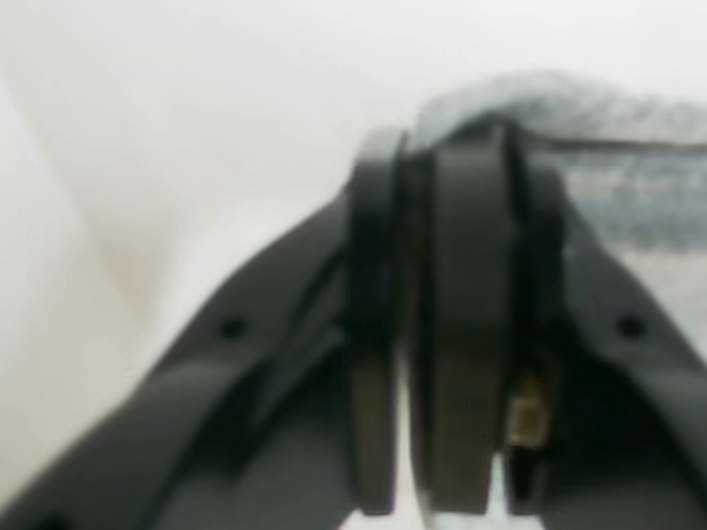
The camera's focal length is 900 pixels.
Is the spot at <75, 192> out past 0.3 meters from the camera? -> yes
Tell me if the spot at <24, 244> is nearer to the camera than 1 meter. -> yes
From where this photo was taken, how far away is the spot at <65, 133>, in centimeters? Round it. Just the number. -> 73
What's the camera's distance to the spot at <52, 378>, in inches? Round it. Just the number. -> 29
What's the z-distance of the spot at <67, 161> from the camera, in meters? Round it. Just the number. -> 0.75
